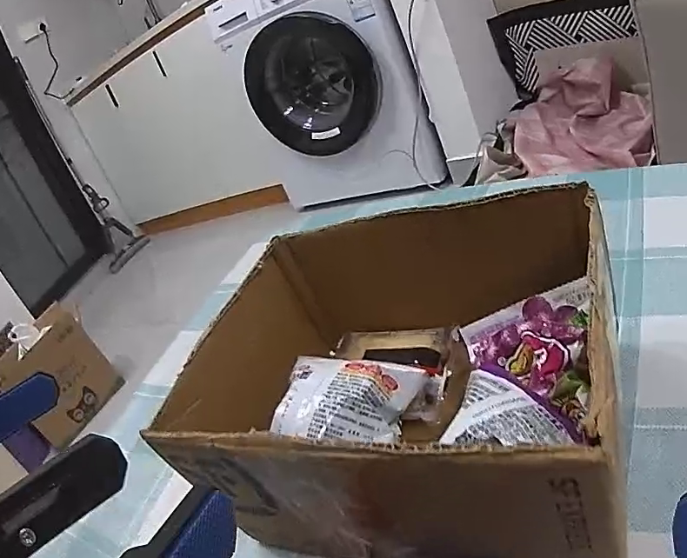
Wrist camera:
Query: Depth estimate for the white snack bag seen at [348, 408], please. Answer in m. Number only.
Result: 0.249
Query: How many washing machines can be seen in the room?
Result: There is one washing machine.
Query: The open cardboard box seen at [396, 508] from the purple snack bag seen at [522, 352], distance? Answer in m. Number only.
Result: 0.101
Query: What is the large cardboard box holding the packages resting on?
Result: It is resting on a table covered with a cloth.
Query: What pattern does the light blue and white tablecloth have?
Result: The tablecloth has a checked pattern.
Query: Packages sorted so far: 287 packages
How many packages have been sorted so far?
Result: So far, 287 packages have been sorted.
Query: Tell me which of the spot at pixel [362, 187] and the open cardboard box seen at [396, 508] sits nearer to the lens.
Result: open cardboard box seen at [396, 508]
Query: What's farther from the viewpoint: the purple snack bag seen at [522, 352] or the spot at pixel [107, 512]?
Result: spot at pixel [107, 512]
